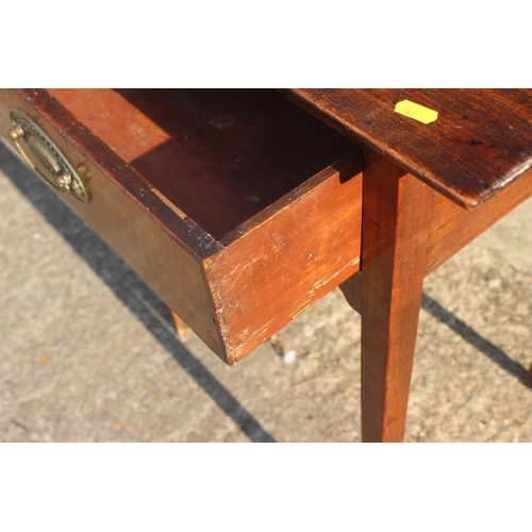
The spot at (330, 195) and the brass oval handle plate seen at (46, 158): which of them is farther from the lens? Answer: brass oval handle plate seen at (46, 158)
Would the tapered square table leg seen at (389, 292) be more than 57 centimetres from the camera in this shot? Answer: yep
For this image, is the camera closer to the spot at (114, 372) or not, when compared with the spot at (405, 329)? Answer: nope
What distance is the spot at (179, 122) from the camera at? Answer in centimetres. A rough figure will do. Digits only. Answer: 97
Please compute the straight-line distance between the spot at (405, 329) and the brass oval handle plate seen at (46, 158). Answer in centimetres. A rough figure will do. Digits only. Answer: 31
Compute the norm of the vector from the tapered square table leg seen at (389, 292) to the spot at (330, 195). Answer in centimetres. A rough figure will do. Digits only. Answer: 10
